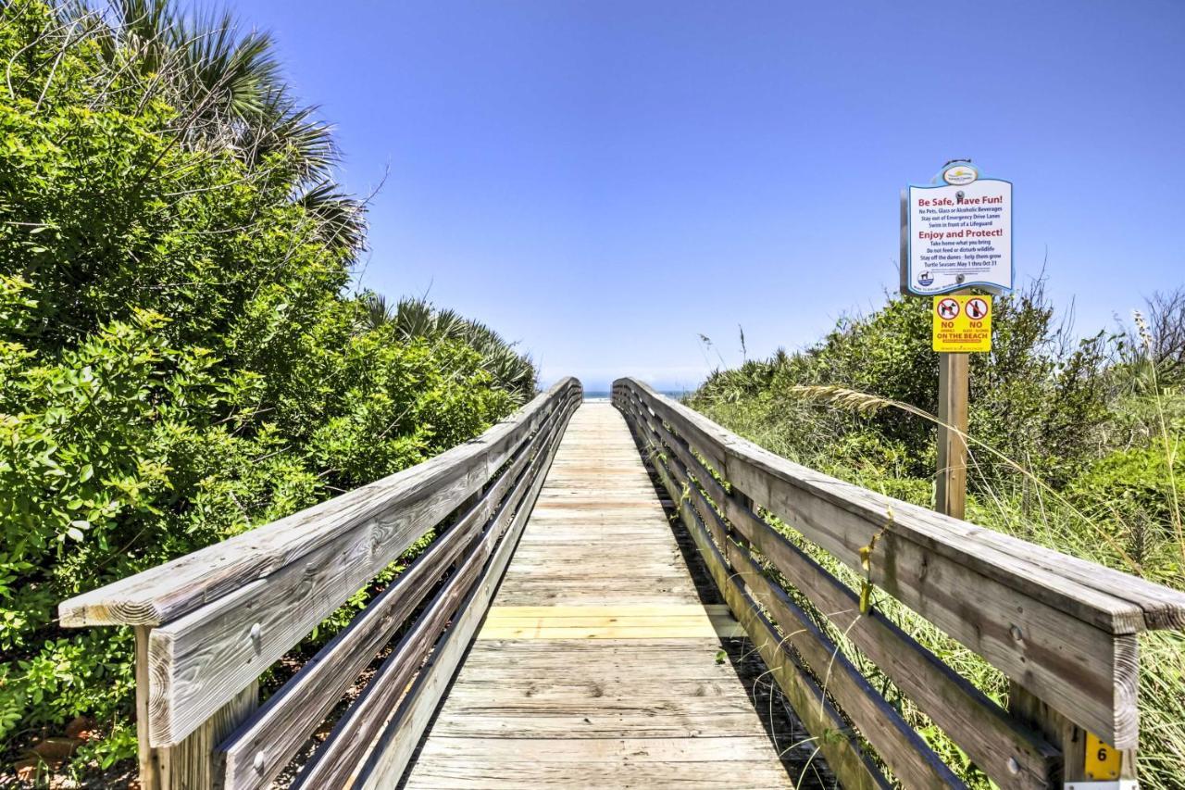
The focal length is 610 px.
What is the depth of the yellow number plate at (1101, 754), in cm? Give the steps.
Opposite edges: (1093, 734), (1093, 780)
Real size ≈ 7.9 cm
Size in pixels = 780 - 734 = 46 px
Depth = focal length * real size / size in pixels = 610 * 7.9 / 46 = 104.8 cm
